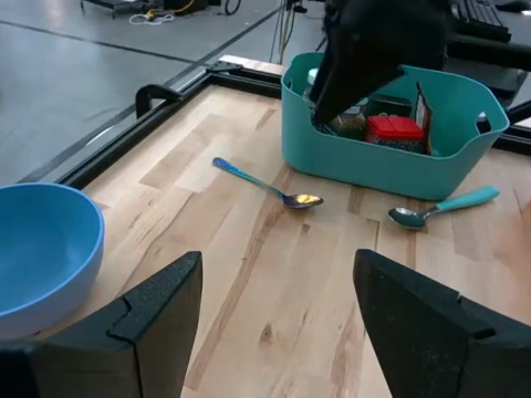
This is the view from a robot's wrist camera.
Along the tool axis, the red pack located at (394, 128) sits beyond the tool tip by 36.4 centimetres.
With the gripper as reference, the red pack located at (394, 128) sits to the right.
